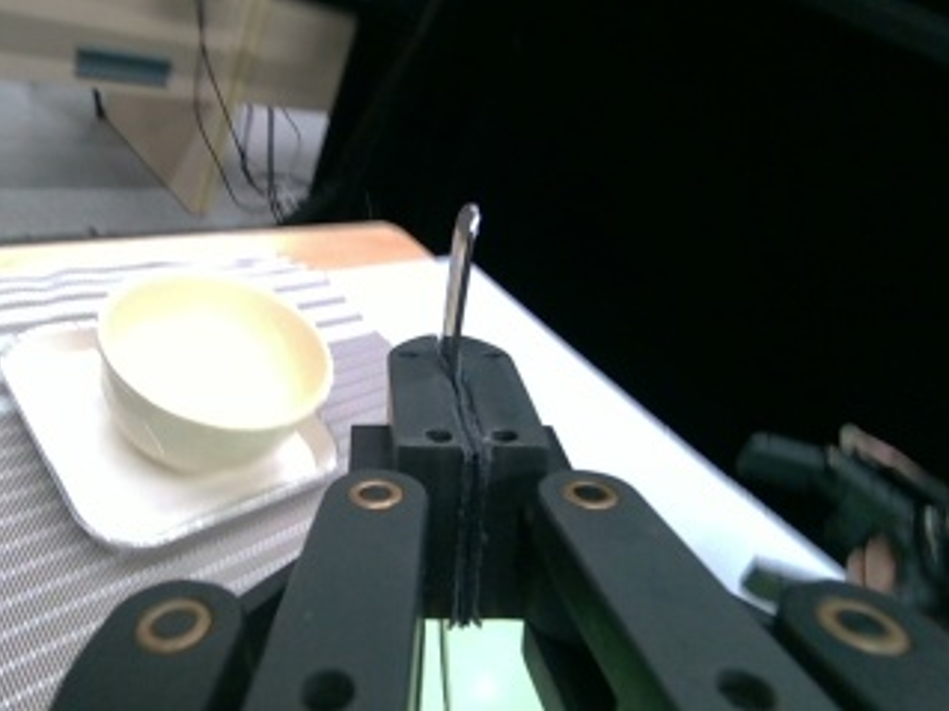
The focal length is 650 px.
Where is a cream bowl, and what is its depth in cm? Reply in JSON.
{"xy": [218, 361], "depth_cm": 39.8}
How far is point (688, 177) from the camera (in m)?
1.209
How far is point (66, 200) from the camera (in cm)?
158.3
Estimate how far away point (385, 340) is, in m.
0.519
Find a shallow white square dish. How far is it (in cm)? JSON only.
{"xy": [138, 504], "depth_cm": 31.8}
